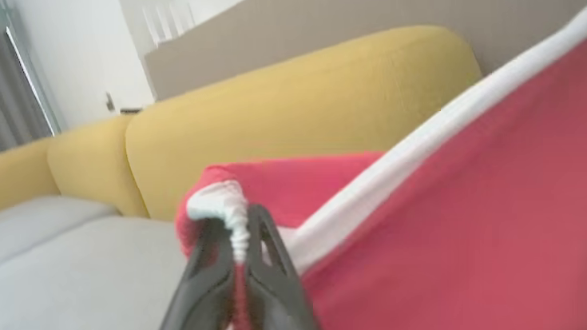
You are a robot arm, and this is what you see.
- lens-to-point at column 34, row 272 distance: 91.5 centimetres
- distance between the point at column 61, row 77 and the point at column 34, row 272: 193.0 centimetres
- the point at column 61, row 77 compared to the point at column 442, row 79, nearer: the point at column 442, row 79
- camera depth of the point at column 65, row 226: 137.6 centimetres
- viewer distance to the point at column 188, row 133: 105.9 centimetres
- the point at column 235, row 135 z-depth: 91.6 centimetres
